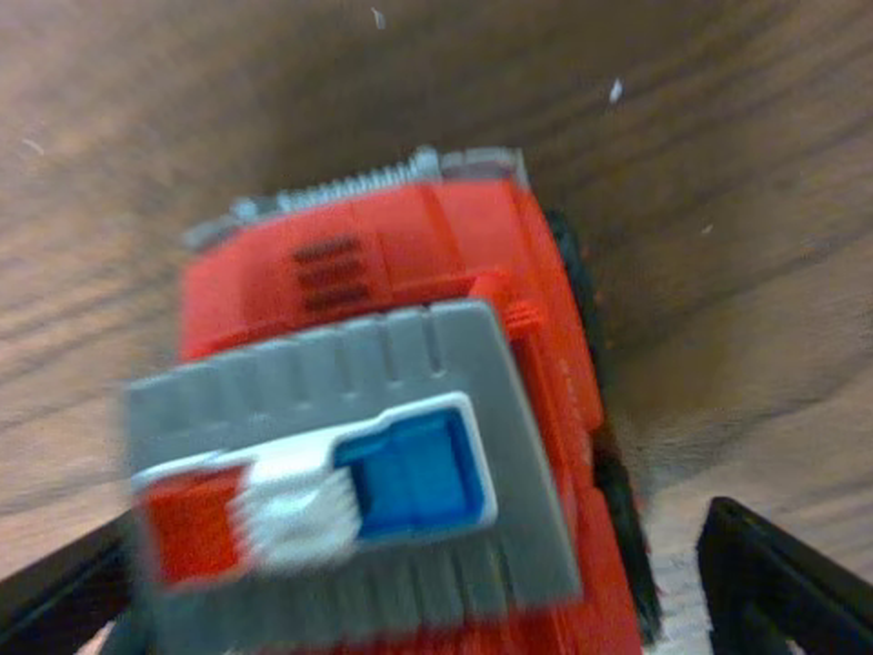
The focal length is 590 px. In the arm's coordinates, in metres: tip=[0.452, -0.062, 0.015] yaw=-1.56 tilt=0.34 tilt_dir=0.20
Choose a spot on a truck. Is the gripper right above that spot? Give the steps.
Truck: at (399, 366)
Spot straight below the gripper: (453, 484)
Offset right in the image ~ -0.003 m
Offset up in the image ~ 0.033 m
Image right, in the arm's axes = (cos(yaw), sin(yaw)) = (cos(-1.56), sin(-1.56)) = (0.011, -1.000)
Image up, in the arm's axes = (-sin(yaw), cos(yaw)) = (1.000, 0.011)
Move = offset right * image right + offset up * image up = -0.003 * (0.011, -1.000) + 0.033 * (1.000, 0.011) = (0.033, 0.003) m
Goal = tip + move = (0.452, -0.062) + (0.033, 0.003) = (0.485, -0.059) m
Distance to move = sqrt(0.033**2 + 0.003**2) = 0.033 m
Lined up (within 0.02 m)? 0.033 >= 0.02, so no
